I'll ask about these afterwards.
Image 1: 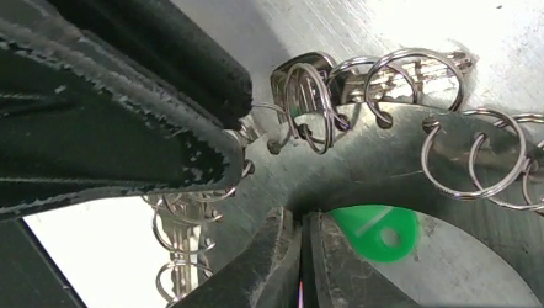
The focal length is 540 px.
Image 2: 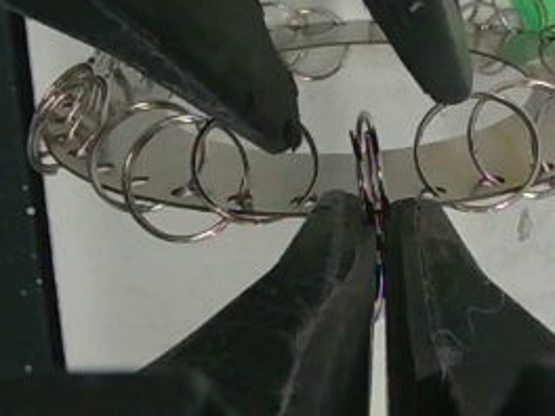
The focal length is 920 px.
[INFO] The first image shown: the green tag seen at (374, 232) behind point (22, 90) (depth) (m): 0.049
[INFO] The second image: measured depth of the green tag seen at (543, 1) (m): 0.268
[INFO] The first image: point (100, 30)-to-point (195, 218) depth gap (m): 0.075
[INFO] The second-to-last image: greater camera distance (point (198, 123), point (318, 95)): point (318, 95)
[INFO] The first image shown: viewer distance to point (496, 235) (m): 0.125
